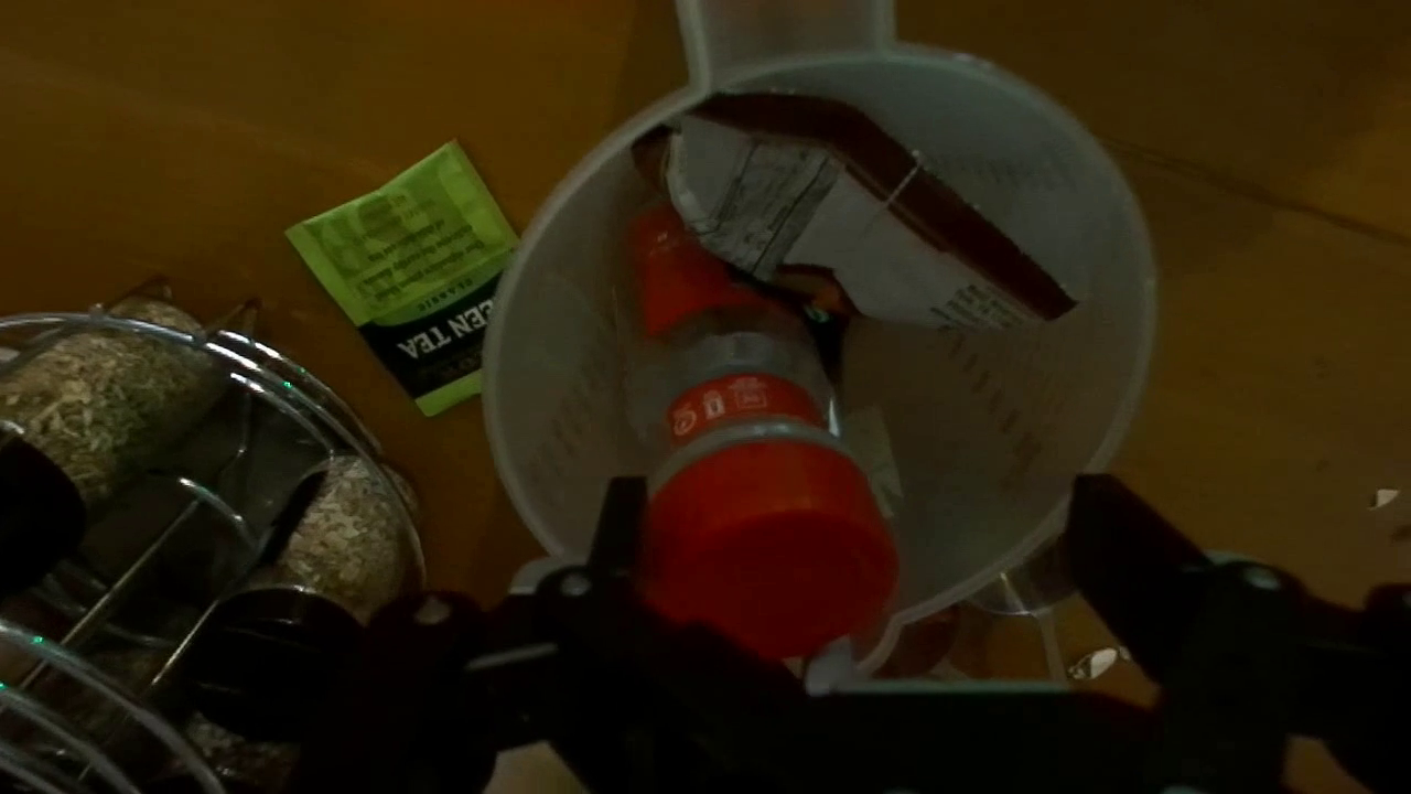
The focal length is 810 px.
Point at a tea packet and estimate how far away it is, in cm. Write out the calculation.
Location: (413, 270)
Edge pixels: (356, 328), (513, 230)
Apparent size = √((513 − 356)² + (328 − 230)²) = 185 px
Physical size ≈ 6.6 cm
Depth = focal length × physical size / apparent size = 810 × 6.6 / 185 = 28.9 cm
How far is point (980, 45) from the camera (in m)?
0.25
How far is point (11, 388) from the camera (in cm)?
20.5
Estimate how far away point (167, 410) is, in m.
0.23
